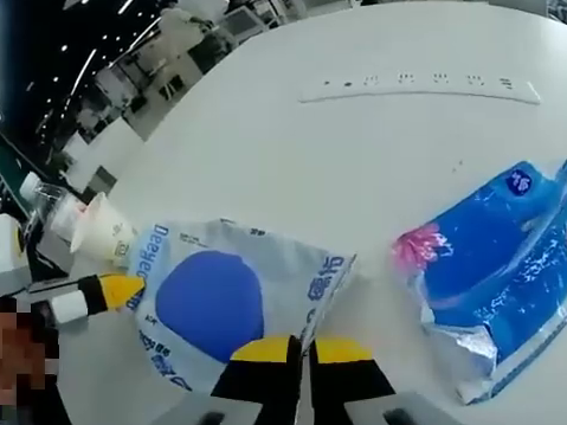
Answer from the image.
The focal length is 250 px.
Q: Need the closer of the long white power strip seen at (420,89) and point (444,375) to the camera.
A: Point (444,375).
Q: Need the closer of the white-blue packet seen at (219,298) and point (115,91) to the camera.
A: The white-blue packet seen at (219,298).
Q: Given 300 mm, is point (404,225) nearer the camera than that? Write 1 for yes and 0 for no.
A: 1
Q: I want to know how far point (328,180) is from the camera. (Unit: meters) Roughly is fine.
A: 0.20 m.
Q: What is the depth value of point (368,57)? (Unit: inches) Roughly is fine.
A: 12 in.
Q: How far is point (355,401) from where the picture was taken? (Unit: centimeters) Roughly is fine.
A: 6 cm.
